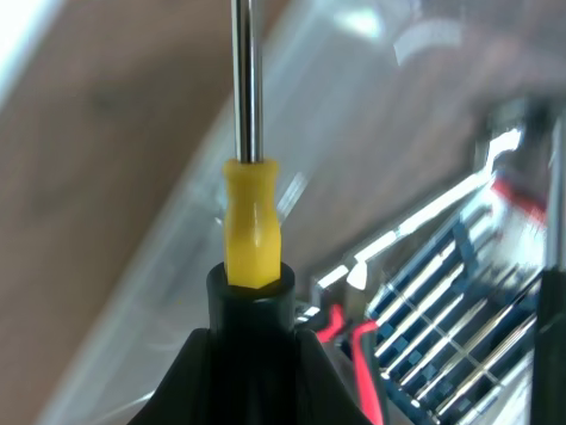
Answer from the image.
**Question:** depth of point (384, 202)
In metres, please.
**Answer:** Approx. 0.233 m.

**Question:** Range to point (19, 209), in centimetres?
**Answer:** Approx. 29.0 cm.

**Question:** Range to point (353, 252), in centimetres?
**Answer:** Approx. 23.2 cm.

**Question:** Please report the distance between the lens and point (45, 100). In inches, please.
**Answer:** Approx. 11.8 in.

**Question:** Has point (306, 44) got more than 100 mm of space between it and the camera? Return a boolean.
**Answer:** True

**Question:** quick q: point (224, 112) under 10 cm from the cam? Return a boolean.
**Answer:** False

